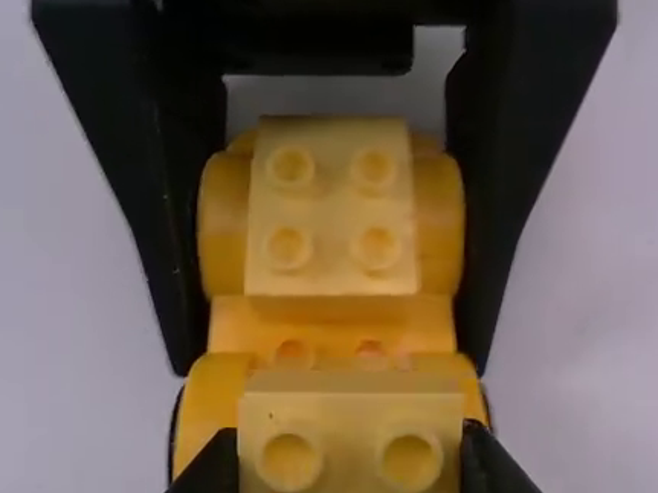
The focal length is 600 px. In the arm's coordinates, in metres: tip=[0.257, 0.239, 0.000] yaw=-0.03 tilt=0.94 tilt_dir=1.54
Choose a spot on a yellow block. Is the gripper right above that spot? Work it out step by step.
Yellow block: at (330, 202)
Where the gripper would land: (348, 458)
Error right in the picture: about -0.003 m
Error up in the picture: about 0.045 m
Picture right, in the arm's axes = (cos(yaw), sin(yaw)) = (cos(-0.03), sin(-0.03)) = (1.000, -0.030)
Picture up, in the arm's axes = (-sin(yaw), cos(yaw)) = (0.030, 1.000)
Move = error right * picture right + error up * picture up = -0.003 * (1.000, -0.030) + 0.045 * (0.030, 1.000) = (-0.002, 0.045) m
New position = tip + move = (0.257, 0.239) + (-0.002, 0.045) = (0.255, 0.284) m
Length of the move = sqrt((-0.002)^2 + 0.045^2) = 0.045 m
Lined up (within 0.02 m)? 0.045 >= 0.02, so no
